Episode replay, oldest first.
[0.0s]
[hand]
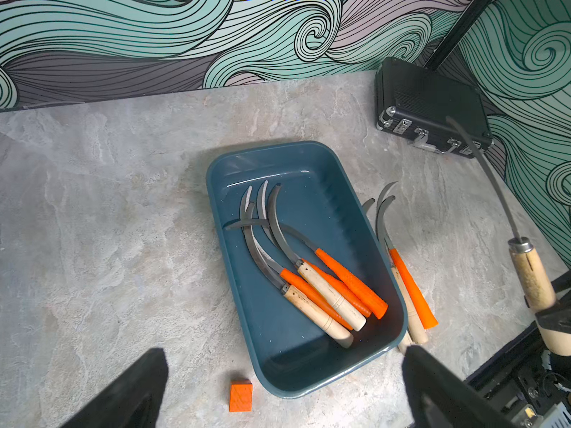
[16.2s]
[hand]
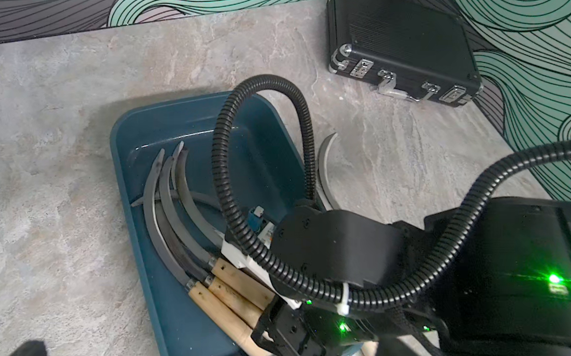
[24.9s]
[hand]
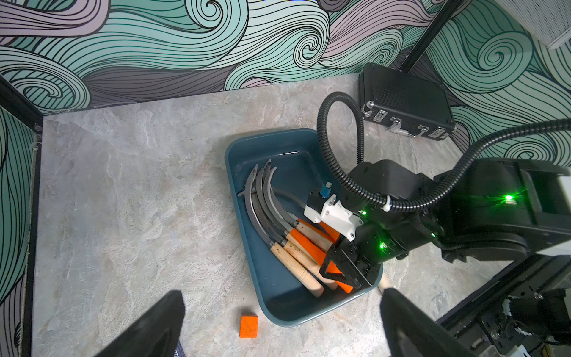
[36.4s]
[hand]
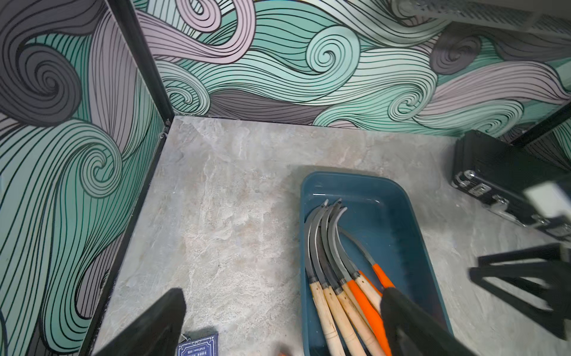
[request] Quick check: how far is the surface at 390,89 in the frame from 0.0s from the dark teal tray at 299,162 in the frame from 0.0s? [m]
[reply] Roughly 0.308 m.
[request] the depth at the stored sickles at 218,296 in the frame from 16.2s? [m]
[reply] 0.414 m.
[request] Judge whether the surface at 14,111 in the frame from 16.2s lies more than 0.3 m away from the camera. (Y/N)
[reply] Y
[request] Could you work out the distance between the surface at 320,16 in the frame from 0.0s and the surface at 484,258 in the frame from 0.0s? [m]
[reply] Just about 0.609 m.
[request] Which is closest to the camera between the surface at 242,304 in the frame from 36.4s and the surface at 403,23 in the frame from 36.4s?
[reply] The nearer one is the surface at 242,304 in the frame from 36.4s.
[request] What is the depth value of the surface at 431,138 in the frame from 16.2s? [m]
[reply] Approximately 0.701 m.
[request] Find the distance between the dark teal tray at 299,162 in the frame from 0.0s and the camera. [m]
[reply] I'd say 0.487 m.
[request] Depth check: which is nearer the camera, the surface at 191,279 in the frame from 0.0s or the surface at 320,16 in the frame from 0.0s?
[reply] Going with the surface at 191,279 in the frame from 0.0s.
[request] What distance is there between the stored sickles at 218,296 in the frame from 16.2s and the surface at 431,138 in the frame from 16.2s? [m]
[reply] I get 0.499 m.
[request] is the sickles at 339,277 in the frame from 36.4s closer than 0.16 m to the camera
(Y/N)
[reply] N
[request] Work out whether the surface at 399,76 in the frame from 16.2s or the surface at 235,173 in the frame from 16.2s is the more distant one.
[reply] The more distant is the surface at 399,76 in the frame from 16.2s.
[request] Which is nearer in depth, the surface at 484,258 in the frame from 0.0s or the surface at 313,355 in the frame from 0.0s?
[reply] The surface at 313,355 in the frame from 0.0s is nearer the lens.
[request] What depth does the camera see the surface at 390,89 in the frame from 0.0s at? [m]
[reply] It's 0.583 m away.
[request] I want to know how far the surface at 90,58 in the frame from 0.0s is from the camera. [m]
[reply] Estimated at 0.423 m.
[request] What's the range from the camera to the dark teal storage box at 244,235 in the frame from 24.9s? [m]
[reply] Approximately 0.361 m.
